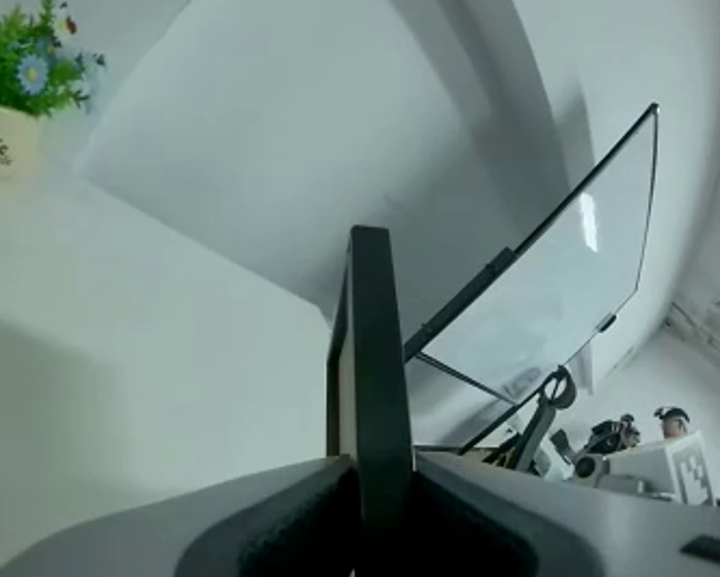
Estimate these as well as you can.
the point at (621,349) observed depth: 273cm
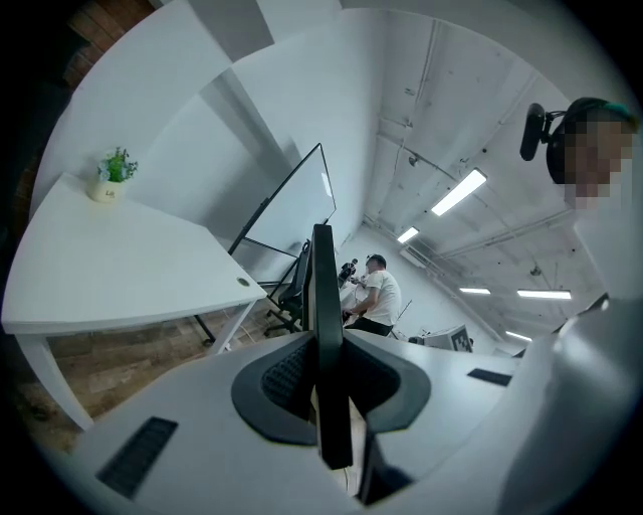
the point at (269,187) observed depth: 127cm
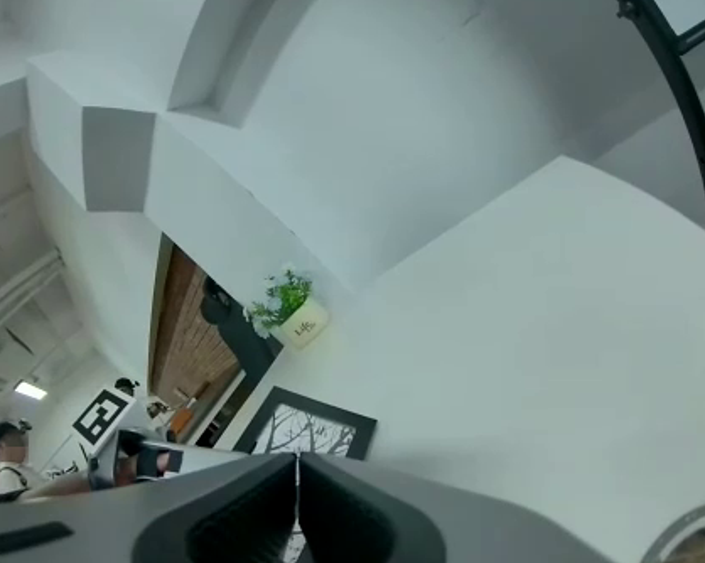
the point at (253,344) observed depth: 94cm
